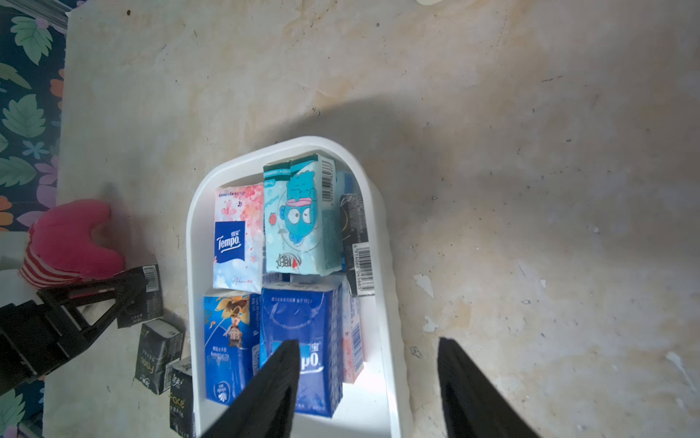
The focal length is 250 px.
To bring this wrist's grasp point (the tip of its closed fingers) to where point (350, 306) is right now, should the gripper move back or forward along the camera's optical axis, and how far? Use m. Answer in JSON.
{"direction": "forward", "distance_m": 0.087}

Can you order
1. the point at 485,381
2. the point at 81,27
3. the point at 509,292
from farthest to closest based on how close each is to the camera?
1. the point at 81,27
2. the point at 509,292
3. the point at 485,381

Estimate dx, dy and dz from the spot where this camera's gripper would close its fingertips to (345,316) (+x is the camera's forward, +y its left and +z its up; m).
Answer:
(0.082, 0.009, -0.018)

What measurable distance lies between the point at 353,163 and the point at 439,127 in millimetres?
86

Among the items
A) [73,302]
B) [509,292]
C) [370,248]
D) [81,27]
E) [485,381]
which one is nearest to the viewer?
[485,381]

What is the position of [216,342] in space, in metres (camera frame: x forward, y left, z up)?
(0.181, 0.105, -0.088)

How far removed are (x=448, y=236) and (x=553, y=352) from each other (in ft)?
0.304

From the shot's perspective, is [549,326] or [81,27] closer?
[549,326]

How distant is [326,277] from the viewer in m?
0.169

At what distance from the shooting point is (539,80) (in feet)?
0.548

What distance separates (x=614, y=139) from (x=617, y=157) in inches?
0.43

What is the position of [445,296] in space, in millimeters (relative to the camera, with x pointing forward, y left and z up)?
(184, -66, -57)

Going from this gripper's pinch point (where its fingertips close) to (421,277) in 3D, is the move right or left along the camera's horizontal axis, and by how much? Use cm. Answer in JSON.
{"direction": "right", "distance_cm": 4.9}

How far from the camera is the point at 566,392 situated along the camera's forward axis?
15.4 centimetres

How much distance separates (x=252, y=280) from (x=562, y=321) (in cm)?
20.7

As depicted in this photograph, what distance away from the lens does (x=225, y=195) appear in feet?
0.615

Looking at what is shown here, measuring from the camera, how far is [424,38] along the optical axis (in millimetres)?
198

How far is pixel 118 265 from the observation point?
329mm

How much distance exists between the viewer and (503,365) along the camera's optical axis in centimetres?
16.8

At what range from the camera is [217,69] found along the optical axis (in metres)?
0.289

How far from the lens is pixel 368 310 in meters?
0.204

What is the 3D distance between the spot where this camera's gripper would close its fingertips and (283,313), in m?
0.081

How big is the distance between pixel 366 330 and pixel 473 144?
16.0 cm

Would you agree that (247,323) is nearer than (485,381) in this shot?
No

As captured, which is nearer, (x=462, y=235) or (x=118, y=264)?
(x=462, y=235)

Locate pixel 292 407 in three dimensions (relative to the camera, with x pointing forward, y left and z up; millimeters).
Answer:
(87, 23, -64)

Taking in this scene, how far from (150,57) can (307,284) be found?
39.9cm
